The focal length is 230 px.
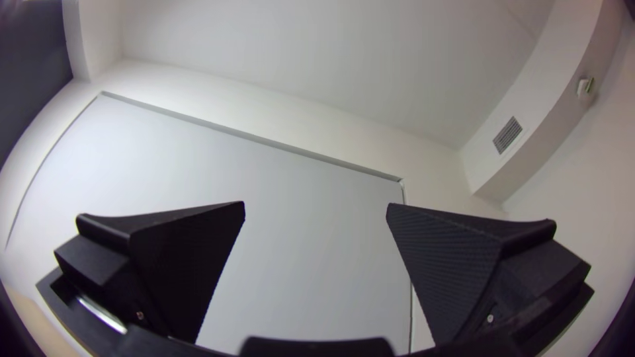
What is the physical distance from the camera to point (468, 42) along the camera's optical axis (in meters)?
0.894

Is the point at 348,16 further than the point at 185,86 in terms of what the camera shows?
No

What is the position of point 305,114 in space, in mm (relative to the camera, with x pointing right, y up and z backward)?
(-58, 191, -1187)

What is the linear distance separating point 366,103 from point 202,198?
37.89 inches

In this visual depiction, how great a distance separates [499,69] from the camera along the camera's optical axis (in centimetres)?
94.0

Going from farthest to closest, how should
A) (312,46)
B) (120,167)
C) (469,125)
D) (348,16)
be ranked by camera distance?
(469,125) → (312,46) → (348,16) → (120,167)

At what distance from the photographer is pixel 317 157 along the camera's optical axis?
3.272ft

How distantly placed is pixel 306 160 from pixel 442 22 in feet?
3.127

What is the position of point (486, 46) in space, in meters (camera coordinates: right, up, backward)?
(0.923, 0.568, -0.878)

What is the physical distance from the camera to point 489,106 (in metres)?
1.110

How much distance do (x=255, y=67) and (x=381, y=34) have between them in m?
0.690

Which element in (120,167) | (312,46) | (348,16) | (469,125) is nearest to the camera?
(120,167)

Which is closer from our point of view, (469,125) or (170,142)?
(170,142)

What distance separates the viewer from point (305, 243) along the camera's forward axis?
2.415 feet

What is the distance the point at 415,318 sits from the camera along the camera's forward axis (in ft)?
1.953

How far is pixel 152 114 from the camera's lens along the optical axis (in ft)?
2.951

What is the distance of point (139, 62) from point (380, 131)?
1.696 m

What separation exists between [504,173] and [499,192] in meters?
0.198

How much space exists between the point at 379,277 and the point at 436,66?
1.046m

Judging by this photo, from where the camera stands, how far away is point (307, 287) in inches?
24.99

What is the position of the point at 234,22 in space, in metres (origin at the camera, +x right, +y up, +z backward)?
(-0.426, 0.669, -0.994)

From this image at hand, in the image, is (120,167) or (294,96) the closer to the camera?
(120,167)

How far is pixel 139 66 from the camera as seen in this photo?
1118 millimetres
